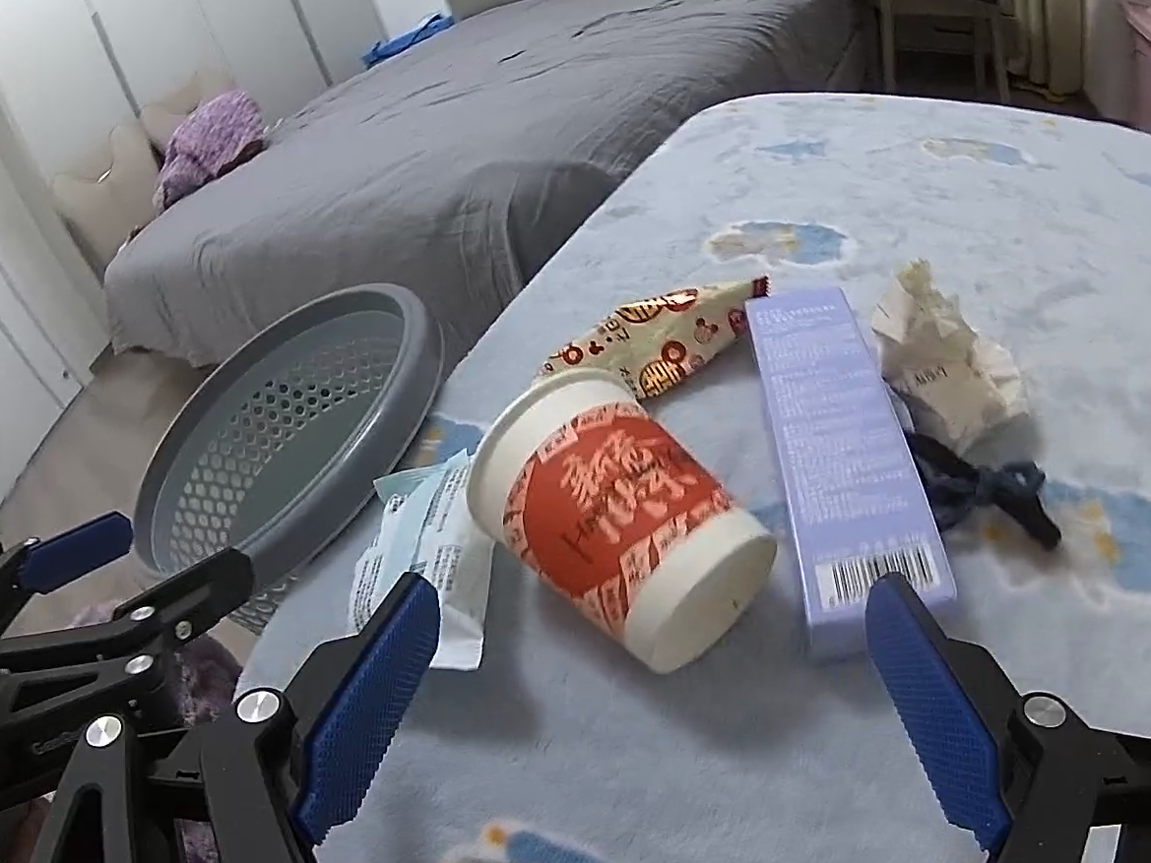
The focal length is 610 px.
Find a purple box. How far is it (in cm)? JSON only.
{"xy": [842, 454], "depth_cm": 18.9}
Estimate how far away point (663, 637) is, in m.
0.155
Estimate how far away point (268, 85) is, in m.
2.027
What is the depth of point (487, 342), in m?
0.338
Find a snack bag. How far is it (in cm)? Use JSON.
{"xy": [660, 345], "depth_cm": 27.0}
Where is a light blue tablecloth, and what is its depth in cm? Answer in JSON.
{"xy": [1142, 700], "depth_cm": 13.2}
